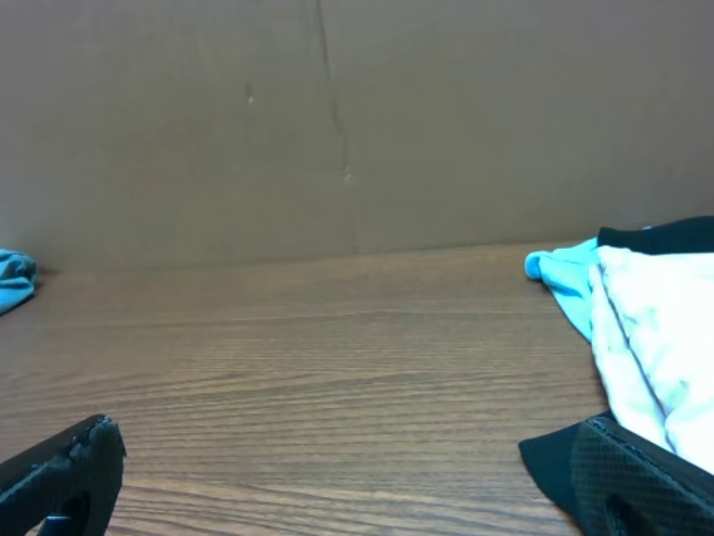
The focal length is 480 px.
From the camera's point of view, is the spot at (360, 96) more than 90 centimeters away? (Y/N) N.
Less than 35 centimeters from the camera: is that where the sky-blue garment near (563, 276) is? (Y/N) N.
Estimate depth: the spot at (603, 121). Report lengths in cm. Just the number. 52.8
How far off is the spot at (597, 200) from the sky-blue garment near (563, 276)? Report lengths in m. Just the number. 0.151
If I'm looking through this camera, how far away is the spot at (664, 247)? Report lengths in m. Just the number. 0.490
